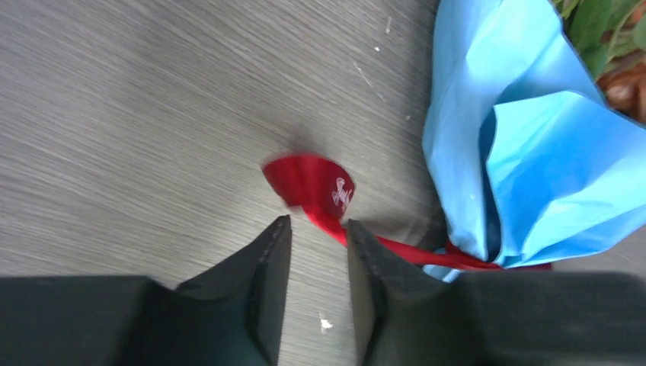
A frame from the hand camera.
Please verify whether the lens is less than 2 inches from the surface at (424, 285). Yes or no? no
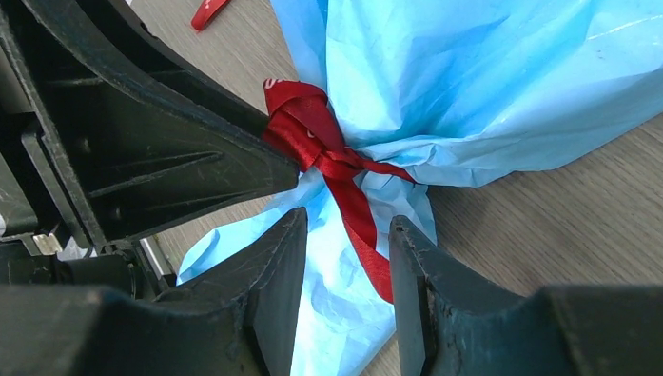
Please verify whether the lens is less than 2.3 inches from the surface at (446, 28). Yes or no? no
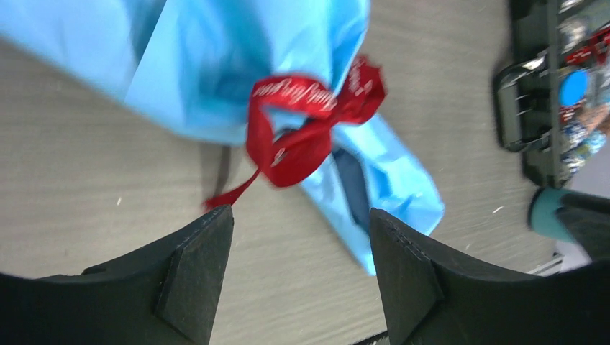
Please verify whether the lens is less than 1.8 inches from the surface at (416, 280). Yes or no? no
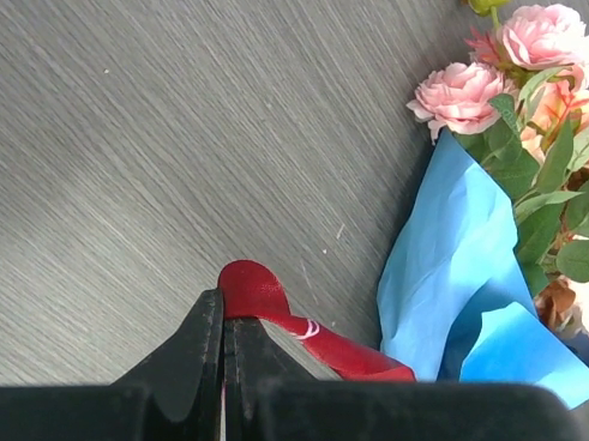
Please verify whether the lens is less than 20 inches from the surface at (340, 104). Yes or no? yes
